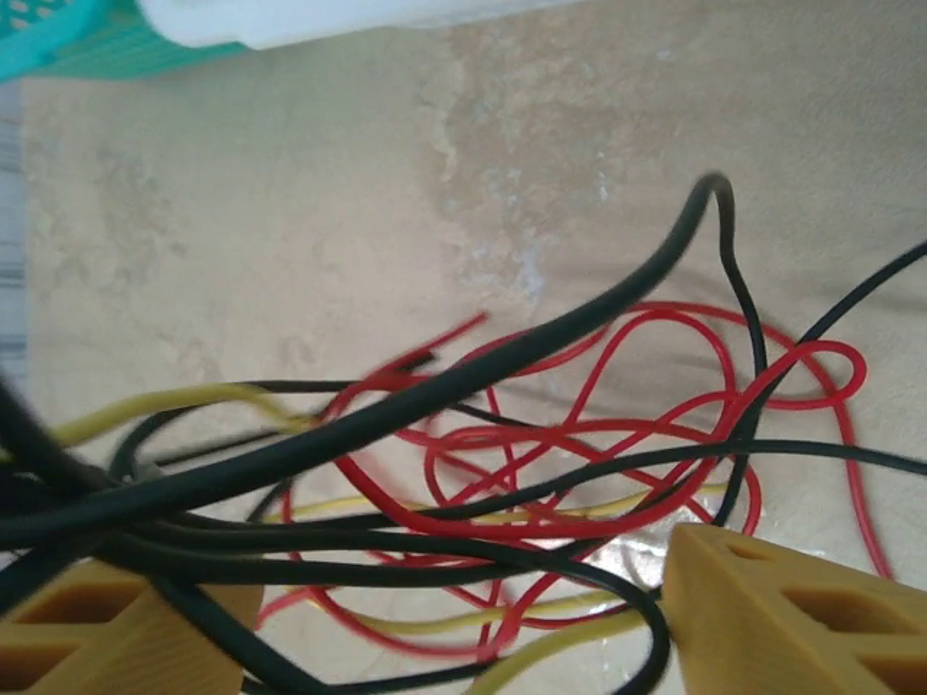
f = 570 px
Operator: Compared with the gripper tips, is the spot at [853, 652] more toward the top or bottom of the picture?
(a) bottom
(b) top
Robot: (a) bottom
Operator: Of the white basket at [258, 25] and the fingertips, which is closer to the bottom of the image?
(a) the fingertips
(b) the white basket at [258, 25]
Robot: (a) the fingertips
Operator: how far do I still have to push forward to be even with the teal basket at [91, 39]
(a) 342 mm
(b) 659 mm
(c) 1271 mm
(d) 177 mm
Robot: (d) 177 mm
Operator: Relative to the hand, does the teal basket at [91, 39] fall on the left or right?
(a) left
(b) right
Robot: (a) left
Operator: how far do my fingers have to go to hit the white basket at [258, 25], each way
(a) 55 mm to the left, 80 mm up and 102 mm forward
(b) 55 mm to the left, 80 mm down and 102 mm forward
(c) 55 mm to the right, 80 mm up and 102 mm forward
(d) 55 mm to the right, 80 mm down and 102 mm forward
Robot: (a) 55 mm to the left, 80 mm up and 102 mm forward
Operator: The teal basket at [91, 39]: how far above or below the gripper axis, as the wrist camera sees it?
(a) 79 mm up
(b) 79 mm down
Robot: (a) 79 mm up
